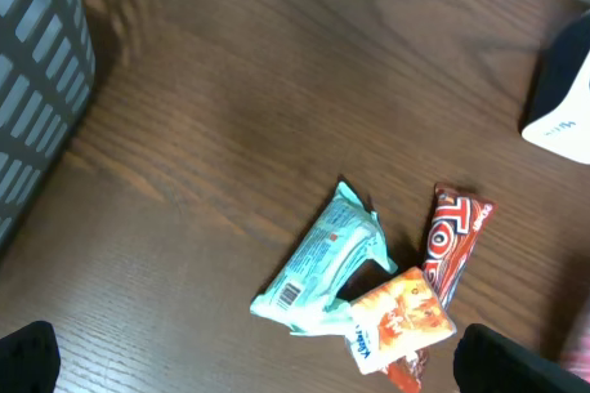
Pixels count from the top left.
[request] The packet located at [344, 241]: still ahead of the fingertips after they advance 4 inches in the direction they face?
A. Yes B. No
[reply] A
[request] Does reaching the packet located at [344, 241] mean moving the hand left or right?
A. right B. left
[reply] A
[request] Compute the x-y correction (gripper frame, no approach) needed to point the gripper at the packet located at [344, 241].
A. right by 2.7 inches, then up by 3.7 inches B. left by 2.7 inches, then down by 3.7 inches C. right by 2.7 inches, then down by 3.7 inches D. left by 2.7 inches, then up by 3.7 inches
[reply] C
